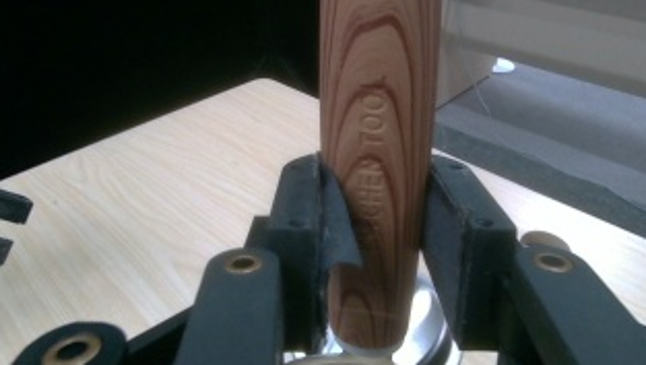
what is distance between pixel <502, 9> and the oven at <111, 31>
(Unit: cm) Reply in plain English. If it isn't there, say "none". none
What is the depth value of pixel <151, 283> (cm)? Reply in plain English. From the viewpoint of this photo, pixel <151, 283> is 43.4 centimeters away.
Tell me if the wooden handle at <380, 130> is nearer to the camera than 20 centimeters. Yes or no? If it isn't there, say "none". yes
